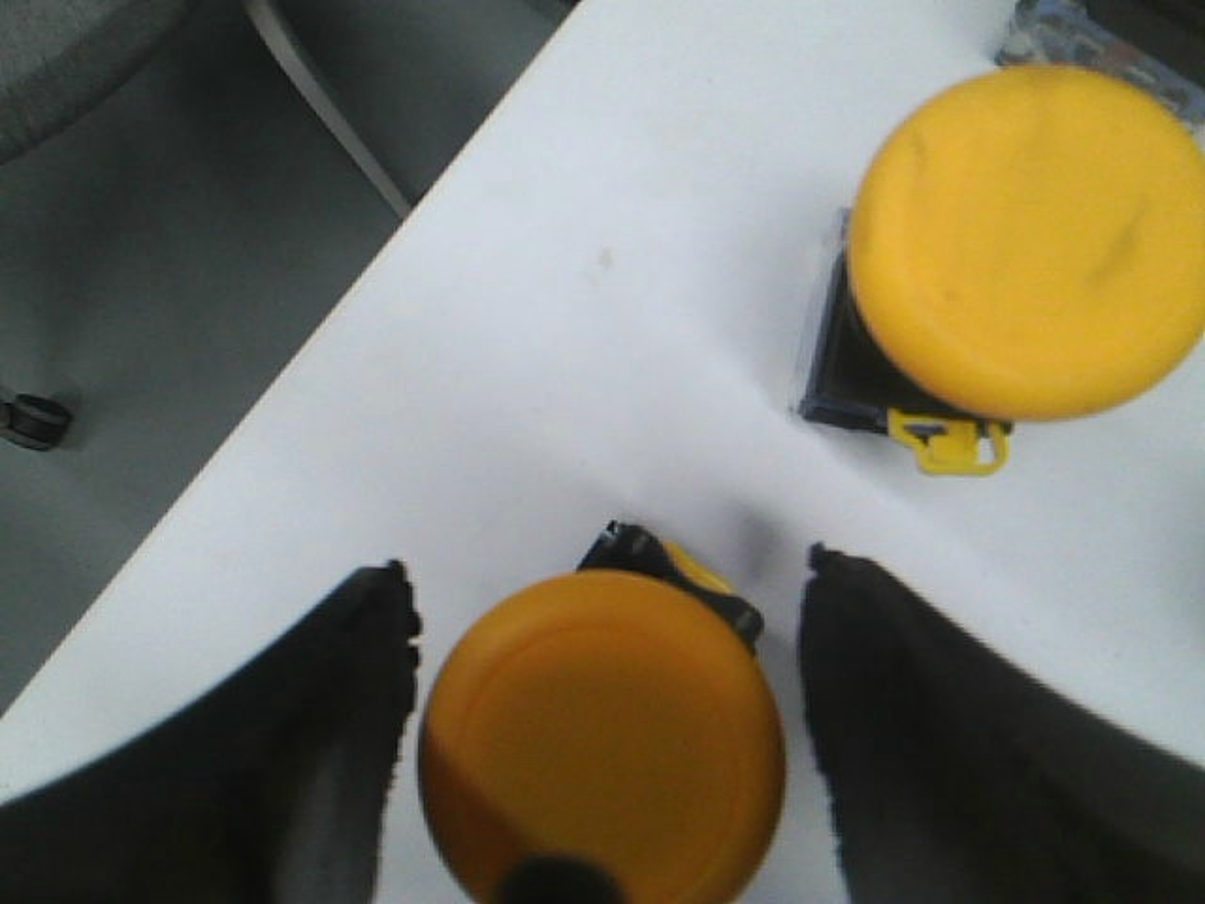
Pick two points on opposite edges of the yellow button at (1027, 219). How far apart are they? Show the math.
True size: about 3.7 cm
Opposite edges: (1027, 66), (1027, 419)
Size in pixels = 419 - 66 = 353 px
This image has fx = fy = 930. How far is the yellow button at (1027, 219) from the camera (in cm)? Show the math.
Distance from the camera = focal length * true size / size in pixels = 930 * 3.7 / 353 = 9.7 cm
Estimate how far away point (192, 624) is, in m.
0.17
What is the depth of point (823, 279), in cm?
16.0
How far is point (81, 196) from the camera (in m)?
0.96
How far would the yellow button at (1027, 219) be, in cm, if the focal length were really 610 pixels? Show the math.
Distance from the camera = focal length * true size / size in pixels = 610 * 3.7 / 353 = 6.4 cm
